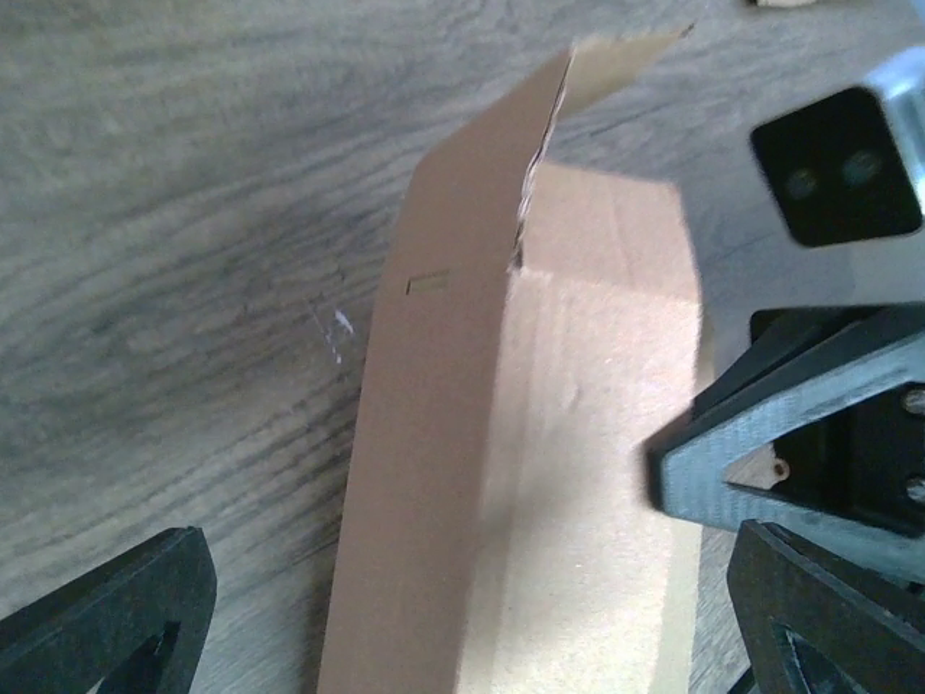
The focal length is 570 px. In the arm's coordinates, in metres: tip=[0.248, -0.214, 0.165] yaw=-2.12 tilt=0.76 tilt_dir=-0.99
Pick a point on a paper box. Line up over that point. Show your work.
Paper box: pixel (509, 563)
Where the gripper would land: (402, 538)
Gap right in the picture ≈ 0.016 m
Gap up in the picture ≈ -0.004 m
Picture right, in the arm's axes = (cos(yaw), sin(yaw)) = (cos(-2.12), sin(-2.12)) = (-0.522, -0.853)
Picture up, in the arm's axes = (-sin(yaw), cos(yaw)) = (0.853, -0.522)
Move = gap right × picture right + gap up × picture up = 0.016 × (-0.522, -0.853) + (-0.004) × (0.853, -0.522) = (-0.012, -0.012) m
Target = tip + move = (0.248, -0.214) + (-0.012, -0.012) = (0.236, -0.226) m
Distance to move = √((-0.012)² + (-0.012)²) = 0.017 m
Already lined up (within 0.02 m)? 0.017 < 0.02, so yes
